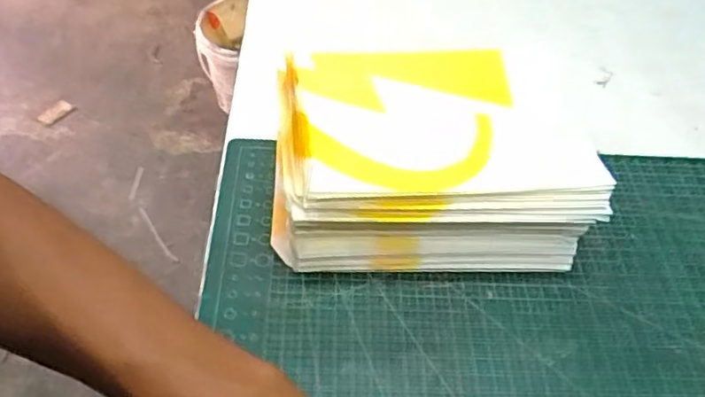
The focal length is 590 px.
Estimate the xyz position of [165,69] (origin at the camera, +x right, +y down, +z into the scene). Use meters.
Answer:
(-0.502, -0.345, 1.585)

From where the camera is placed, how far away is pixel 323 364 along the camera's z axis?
34.2 cm

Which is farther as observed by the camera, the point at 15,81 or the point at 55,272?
the point at 15,81

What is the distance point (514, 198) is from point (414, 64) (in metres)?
0.11

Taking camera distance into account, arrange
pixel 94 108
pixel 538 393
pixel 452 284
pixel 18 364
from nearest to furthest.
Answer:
pixel 538 393, pixel 452 284, pixel 18 364, pixel 94 108

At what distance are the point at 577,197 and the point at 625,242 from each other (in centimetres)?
9.4

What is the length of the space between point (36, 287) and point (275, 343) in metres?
0.13

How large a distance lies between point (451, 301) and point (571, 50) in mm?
288

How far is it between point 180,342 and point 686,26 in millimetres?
532

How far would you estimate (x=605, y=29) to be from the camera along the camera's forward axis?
555 mm

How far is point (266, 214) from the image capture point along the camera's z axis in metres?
0.41

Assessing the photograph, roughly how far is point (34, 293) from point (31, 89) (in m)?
1.49

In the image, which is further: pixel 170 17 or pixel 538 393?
pixel 170 17

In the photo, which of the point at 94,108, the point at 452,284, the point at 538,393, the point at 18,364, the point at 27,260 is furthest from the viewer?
the point at 94,108

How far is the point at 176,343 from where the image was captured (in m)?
0.29

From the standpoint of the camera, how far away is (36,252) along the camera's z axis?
0.992 ft

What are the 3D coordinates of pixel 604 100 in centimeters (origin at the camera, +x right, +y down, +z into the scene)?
(21.2, -8.2, 49.7)

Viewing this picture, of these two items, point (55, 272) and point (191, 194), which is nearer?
point (55, 272)

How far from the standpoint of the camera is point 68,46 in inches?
66.82

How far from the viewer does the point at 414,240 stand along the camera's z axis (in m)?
0.36

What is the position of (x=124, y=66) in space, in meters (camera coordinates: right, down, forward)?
(-0.626, -0.363, 1.624)

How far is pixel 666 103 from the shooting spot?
505mm

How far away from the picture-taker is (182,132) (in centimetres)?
144.3
